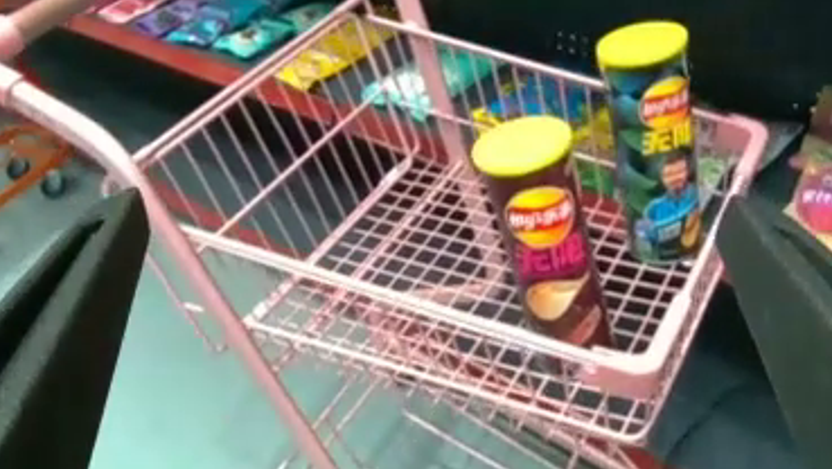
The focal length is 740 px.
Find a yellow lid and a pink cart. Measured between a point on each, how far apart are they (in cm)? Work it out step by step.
Yellow lid: pixel (521, 147), depth ≈ 50.3 cm
Pink cart: pixel (461, 420), depth ≈ 124.5 cm
Gap in the image plane ≈ 35.9 cm
Depth gap = 124.5 - 50.3 = 74.2 cm
Total distance = √(gap in the image plane² + depth gap²) = √(35.9² + 74.2²) = 82.4 cm
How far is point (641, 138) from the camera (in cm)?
59.4
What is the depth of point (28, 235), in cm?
186.1
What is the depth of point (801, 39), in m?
0.917
